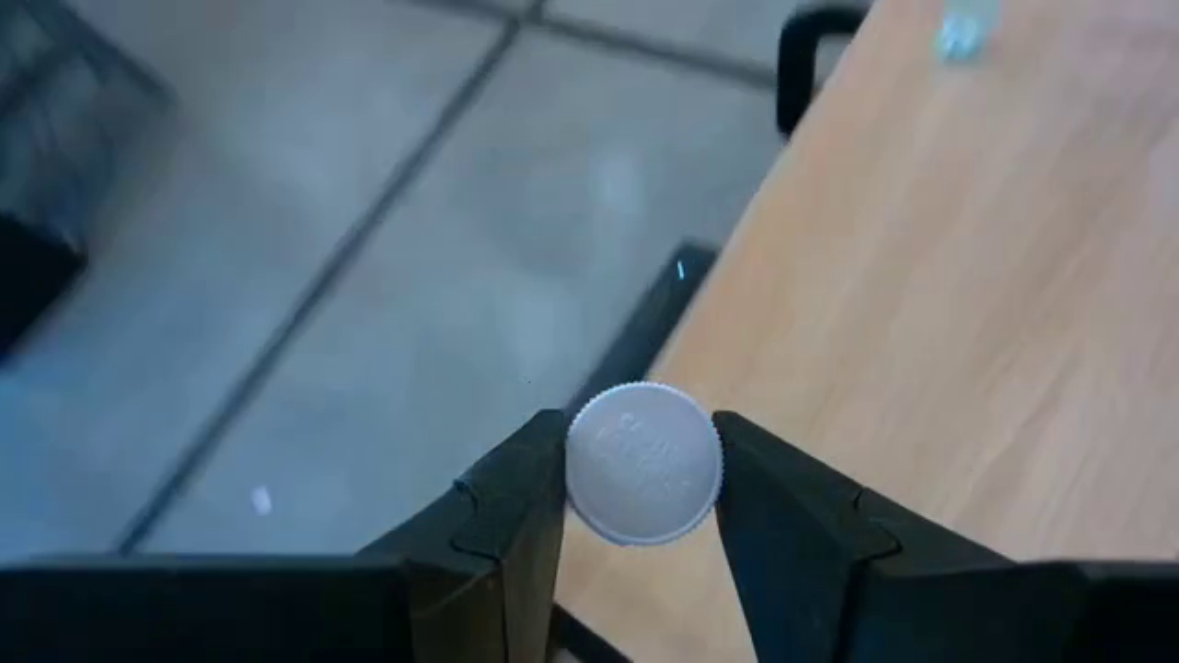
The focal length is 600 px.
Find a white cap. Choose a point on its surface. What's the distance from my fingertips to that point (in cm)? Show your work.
Where the fingertips would meet: pixel (648, 441), depth ≈ 11.0 cm
White cap: pixel (645, 470), depth ≈ 9.2 cm
Ahead = object depth - fingertip depth = 9.2 - 11.0 = -1.8 cm
Right of the fingertips ≈ -0.2 cm
Down from the fingertips ≈ 0.1 cm
Distance = sqrt(ahead^2 + right^2 + down^2) = sqrt((-1.8)^2 + (-0.2)^2 + 0.1^2) = 1.8 cm
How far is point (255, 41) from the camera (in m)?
2.251
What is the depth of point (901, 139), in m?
0.278
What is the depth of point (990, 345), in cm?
23.5
